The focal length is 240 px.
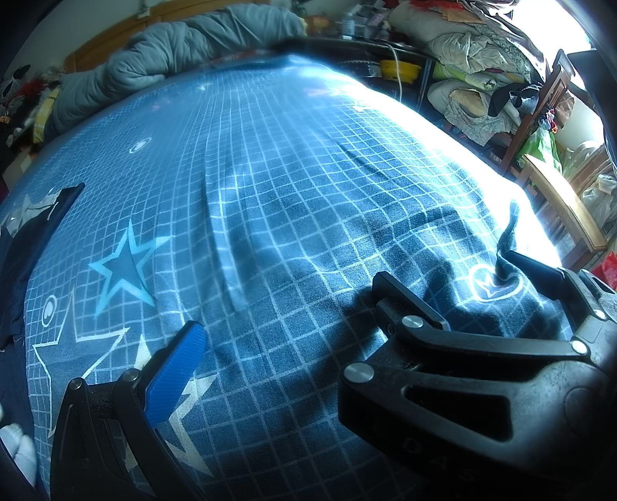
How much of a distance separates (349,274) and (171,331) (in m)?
0.118

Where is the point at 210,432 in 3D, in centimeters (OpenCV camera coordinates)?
(-5.2, 9.6, 9.4)

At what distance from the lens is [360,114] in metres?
0.286

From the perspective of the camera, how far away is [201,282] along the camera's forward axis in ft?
0.480

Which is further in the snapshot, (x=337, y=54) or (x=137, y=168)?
(x=337, y=54)

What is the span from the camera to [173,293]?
141mm

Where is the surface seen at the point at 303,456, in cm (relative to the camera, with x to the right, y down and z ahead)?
(-0.2, 10.3, 9.0)

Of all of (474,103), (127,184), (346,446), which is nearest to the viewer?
(346,446)

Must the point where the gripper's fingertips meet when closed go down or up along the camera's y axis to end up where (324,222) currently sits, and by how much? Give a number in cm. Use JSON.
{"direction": "up", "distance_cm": 5.9}

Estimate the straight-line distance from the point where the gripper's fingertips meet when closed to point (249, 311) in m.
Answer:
0.033

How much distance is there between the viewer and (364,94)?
34.6 cm

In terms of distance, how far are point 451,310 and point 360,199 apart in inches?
4.21

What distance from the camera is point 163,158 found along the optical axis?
24.2cm

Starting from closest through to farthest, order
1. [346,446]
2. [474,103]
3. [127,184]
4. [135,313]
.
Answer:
[346,446]
[135,313]
[127,184]
[474,103]

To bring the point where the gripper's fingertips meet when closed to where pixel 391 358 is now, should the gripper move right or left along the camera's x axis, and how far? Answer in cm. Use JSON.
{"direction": "right", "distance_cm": 2.8}

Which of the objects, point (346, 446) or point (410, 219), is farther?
point (410, 219)

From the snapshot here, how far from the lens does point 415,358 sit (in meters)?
0.067

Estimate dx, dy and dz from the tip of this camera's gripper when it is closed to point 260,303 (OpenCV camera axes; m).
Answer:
(-0.027, -0.008, 0.003)

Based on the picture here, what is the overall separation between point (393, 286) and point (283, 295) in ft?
0.202

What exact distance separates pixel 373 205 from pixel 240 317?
0.410ft

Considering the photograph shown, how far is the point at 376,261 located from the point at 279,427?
115mm

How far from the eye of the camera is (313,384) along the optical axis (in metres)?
0.111

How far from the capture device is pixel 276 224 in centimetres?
16.9

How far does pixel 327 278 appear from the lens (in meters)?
0.141

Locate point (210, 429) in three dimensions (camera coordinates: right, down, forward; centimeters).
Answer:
(-5.3, 9.4, 9.5)

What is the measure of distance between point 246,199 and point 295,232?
57mm

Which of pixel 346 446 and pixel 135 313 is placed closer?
pixel 346 446
